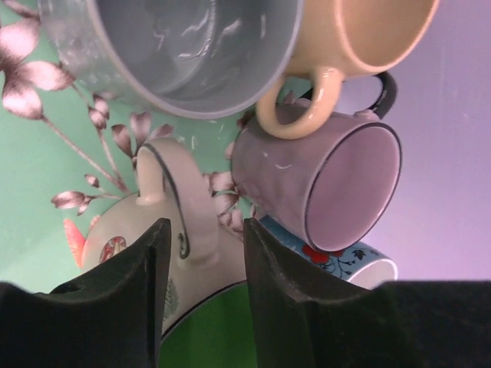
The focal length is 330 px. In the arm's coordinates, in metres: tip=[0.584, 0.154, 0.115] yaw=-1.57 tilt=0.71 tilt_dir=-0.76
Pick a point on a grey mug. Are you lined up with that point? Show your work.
Grey mug: at (185, 57)
Going straight down, the gripper lands at: (207, 223)
Offset right in the picture ~ 0.034 m (measured parallel to the ground, though from here the point appears left of the landing spot)
Offset up in the picture ~ 0.067 m
Picture right, in the arm's axes = (cos(yaw), sin(yaw)) = (cos(-1.57), sin(-1.57)) = (0.001, -1.000)
Picture up, in the arm's axes = (-sin(yaw), cos(yaw)) = (1.000, 0.001)
Move = offset right * picture right + offset up * picture up = 0.034 * (0.001, -1.000) + 0.067 * (1.000, 0.001) = (0.067, -0.034) m
New position = tip + move = (0.584, 0.154) + (0.067, -0.034) = (0.651, 0.120) m
Length of the move = sqrt(0.067**2 + (-0.034)**2) = 0.075 m
Lined up (within 0.02 m)? 0.075 >= 0.02, so no
